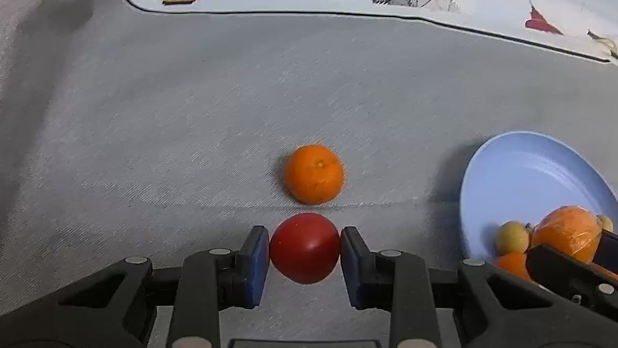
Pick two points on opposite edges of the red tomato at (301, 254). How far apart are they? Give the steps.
True span: about 2.8 cm
Opposite edges: (289, 278), (321, 216)
Apparent span = sqrt((321 - 289)^2 + (278 - 216)^2) = 70 px
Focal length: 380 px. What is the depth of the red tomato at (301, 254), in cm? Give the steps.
Depth = focal length * true span / apparent span = 380 * 2.8 / 70 = 15.2 cm
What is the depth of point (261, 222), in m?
0.238
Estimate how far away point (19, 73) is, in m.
0.169
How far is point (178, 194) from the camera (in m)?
0.236
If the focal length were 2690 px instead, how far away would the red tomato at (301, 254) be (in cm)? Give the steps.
Depth = focal length * true span / apparent span = 2690 * 2.8 / 70 = 107.6 cm
